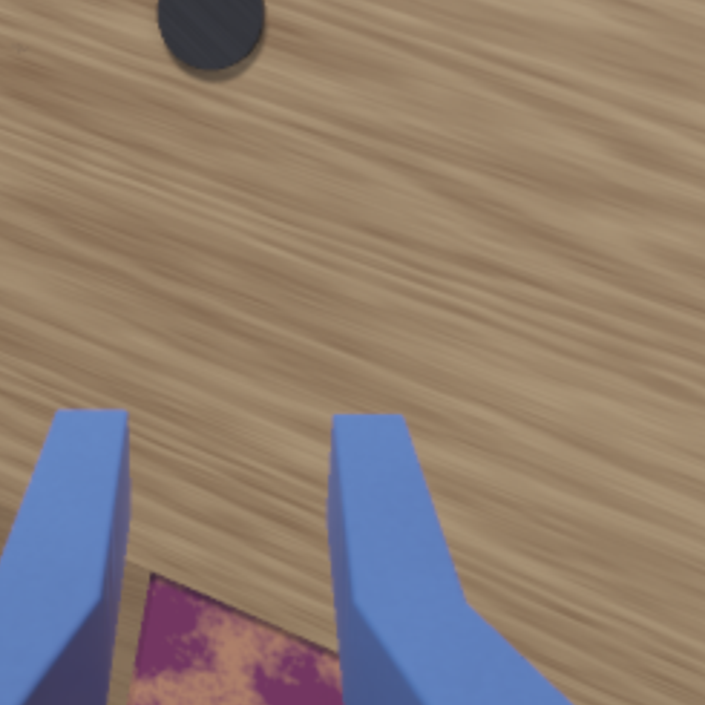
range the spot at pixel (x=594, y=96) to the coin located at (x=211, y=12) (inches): 3
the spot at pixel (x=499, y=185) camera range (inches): 9
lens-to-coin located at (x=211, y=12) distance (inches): 9
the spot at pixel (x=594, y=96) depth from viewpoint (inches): 8
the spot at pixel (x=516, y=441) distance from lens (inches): 9
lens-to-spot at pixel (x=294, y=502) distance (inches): 9
